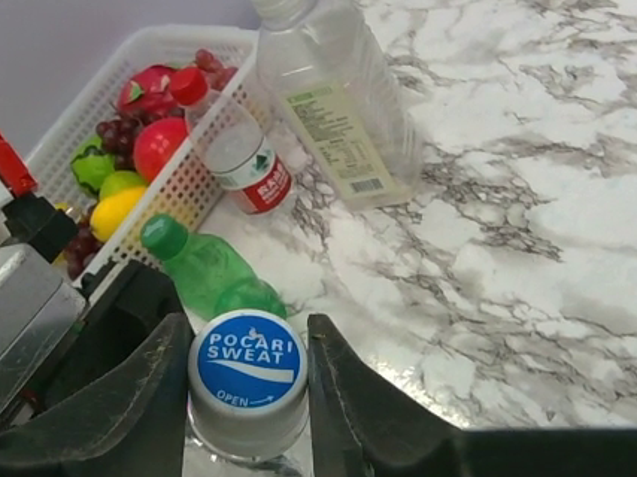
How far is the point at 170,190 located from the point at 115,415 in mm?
508

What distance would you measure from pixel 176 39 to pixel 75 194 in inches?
9.08

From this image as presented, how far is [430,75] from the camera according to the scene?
624 millimetres

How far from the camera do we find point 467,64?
60.9 cm

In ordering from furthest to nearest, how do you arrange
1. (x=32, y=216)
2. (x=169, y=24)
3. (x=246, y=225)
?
1. (x=169, y=24)
2. (x=246, y=225)
3. (x=32, y=216)

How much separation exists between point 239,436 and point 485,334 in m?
0.344

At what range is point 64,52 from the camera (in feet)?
2.333

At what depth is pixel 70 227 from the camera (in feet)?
0.518

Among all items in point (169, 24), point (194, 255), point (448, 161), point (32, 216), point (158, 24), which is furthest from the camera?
point (158, 24)

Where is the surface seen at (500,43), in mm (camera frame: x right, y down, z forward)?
(181, -195, 604)

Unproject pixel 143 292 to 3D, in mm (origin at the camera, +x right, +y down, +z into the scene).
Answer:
(-63, 20, 207)

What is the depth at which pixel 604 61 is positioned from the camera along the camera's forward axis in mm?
536

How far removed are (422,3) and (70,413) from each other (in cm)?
70.0

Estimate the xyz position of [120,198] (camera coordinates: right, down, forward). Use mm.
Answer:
(-196, -39, 566)

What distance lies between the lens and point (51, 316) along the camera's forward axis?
145 millimetres

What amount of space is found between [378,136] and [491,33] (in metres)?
0.233

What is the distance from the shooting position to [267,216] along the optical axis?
61.1 centimetres

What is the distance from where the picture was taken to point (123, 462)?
3.08 inches

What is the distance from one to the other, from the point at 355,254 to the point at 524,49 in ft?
0.862

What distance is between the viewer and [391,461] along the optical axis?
5.7cm

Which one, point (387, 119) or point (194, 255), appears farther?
point (387, 119)

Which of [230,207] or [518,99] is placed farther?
[230,207]

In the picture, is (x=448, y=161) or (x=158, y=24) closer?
(x=448, y=161)
